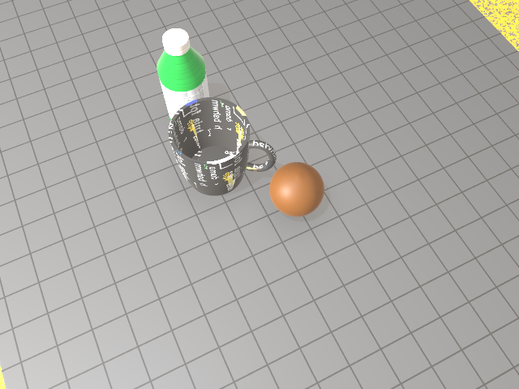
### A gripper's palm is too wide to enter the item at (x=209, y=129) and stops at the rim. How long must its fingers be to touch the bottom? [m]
0.088 metres.

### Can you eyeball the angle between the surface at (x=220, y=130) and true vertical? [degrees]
7°.

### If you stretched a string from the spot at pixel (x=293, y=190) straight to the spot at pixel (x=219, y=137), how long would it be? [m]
0.142 metres.

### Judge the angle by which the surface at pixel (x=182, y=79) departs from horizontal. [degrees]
62°.

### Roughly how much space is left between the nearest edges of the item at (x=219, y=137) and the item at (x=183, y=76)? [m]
0.020 metres.

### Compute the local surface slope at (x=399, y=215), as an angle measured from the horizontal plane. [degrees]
0°.

